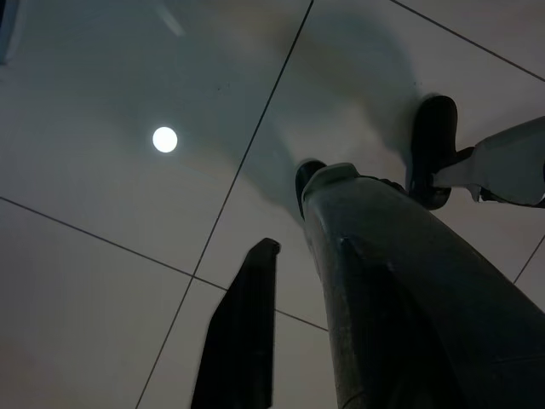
Find the distance between the spot at (x=140, y=382) and the camera.
(A) 45 cm
(B) 69 cm
Answer: B
Going by depth from the camera, is the spot at (x=363, y=253) the nearer one relative to the spot at (x=136, y=210)?
(A) Yes
(B) No
Answer: A
Depth to the spot at (x=27, y=14), please.
(A) 50 cm
(B) 101 cm
Answer: A
From where this photo was taken, how far away is the spot at (x=173, y=112)?
(A) 55 cm
(B) 36 cm
Answer: A
What's the z-distance of the spot at (x=167, y=108) from the camera?
(A) 55 cm
(B) 91 cm
Answer: A
Need depth of the spot at (x=10, y=43) from the camera.
(A) 24 cm
(B) 109 cm
(C) 51 cm
(D) 231 cm
Answer: C
